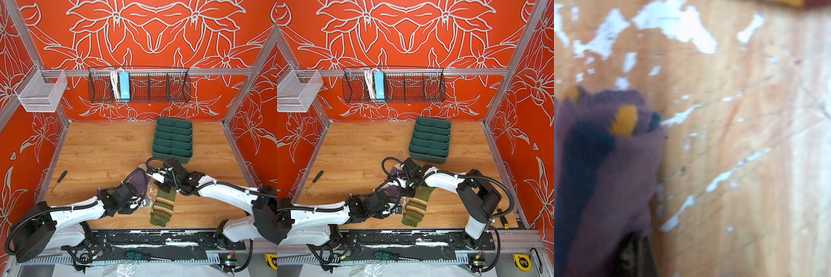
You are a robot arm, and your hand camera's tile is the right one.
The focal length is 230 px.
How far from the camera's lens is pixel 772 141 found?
0.099 metres

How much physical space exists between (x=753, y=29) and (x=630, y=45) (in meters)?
0.052

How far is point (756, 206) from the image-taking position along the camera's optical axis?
0.103 m

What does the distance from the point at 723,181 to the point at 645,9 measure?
8.0 cm

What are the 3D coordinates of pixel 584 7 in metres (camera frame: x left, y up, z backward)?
(0.054, 0.063, -0.102)

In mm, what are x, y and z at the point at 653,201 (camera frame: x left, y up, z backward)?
(20, -28, -110)

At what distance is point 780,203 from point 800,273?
0.085ft

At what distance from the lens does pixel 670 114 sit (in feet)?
0.339

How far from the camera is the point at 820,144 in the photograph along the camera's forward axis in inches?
3.82

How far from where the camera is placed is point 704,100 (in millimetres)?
100

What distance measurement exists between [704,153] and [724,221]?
2.8 centimetres

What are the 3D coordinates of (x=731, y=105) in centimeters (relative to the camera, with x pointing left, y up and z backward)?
(-1.5, 1.3, -9.9)

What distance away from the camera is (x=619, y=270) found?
7.3 cm

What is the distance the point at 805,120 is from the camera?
0.316 feet

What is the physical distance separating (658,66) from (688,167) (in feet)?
0.147

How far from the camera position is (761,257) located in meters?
0.106

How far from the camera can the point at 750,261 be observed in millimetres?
107

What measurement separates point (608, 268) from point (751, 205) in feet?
0.199
